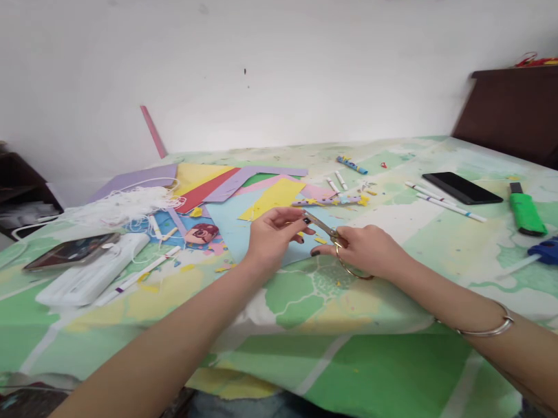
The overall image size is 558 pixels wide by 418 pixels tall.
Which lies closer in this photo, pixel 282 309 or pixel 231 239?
pixel 282 309

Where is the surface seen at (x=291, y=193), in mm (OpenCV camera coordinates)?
(31, -52, 520)

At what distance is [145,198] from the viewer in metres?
0.525

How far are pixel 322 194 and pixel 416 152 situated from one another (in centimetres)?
46.6

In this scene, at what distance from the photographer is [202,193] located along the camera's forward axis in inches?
21.86

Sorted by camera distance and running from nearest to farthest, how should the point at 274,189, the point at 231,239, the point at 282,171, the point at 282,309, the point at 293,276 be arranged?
1. the point at 282,309
2. the point at 293,276
3. the point at 231,239
4. the point at 274,189
5. the point at 282,171

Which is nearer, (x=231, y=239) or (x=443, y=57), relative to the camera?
(x=231, y=239)

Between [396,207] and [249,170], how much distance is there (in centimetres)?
44.1

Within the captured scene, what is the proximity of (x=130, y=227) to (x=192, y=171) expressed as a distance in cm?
33.7

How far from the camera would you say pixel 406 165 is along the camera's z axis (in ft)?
2.013

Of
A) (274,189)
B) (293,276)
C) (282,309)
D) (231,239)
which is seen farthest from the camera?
(274,189)

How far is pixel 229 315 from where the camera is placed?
0.254 metres

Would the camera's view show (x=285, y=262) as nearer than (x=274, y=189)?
Yes

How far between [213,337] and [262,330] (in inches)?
2.25

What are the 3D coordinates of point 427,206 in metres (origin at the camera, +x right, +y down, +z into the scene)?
(0.301, -0.008, 0.427)

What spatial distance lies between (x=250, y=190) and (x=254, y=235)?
280 mm

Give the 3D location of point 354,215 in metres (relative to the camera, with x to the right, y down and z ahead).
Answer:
(0.150, 0.016, 0.427)

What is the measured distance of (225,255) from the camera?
0.370 m

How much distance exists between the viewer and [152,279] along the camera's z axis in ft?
1.125

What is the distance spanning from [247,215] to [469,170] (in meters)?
0.600

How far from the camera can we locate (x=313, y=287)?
29.6cm

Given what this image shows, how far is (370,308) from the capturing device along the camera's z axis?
0.859 ft

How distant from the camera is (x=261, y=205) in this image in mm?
482
